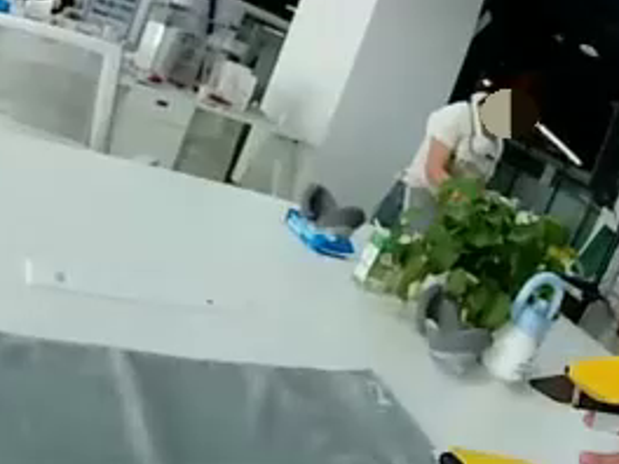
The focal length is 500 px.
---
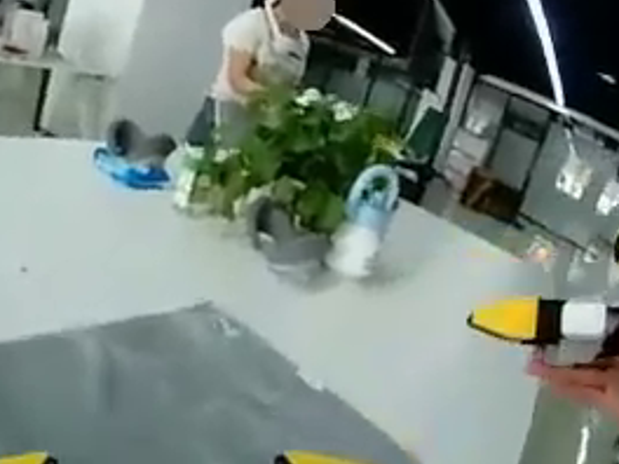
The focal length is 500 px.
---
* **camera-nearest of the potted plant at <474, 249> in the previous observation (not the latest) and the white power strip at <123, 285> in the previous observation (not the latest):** The white power strip.
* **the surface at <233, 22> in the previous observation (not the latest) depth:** 21 ft.
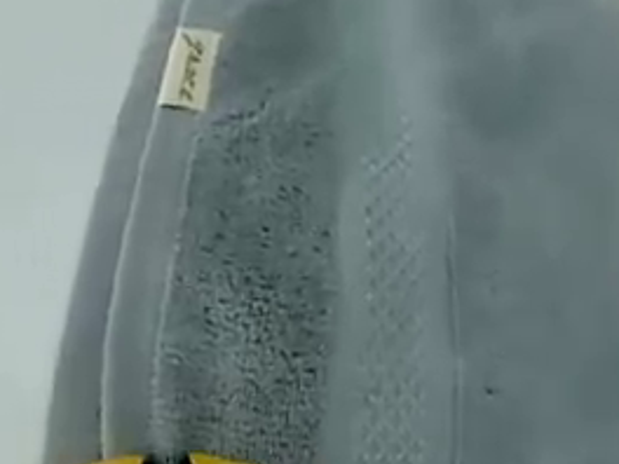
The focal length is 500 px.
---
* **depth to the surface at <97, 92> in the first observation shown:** 4 ft.
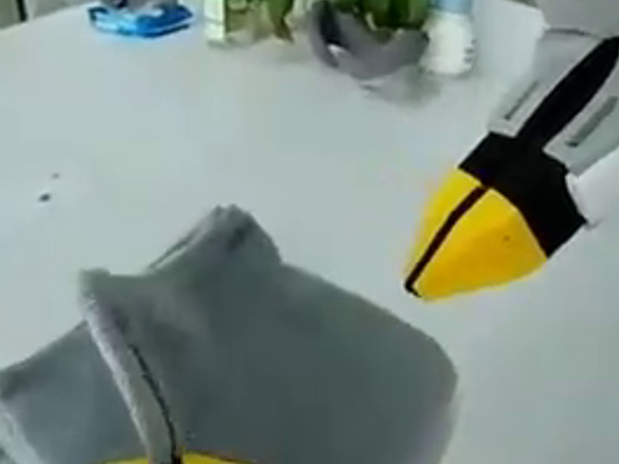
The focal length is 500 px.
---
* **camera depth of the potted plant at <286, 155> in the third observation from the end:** 3 ft.
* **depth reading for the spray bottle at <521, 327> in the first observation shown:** 3 ft.
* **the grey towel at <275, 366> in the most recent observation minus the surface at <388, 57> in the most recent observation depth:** -1 ft.
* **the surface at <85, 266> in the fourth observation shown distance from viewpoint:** 1 ft.
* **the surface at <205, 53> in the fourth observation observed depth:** 2 ft.
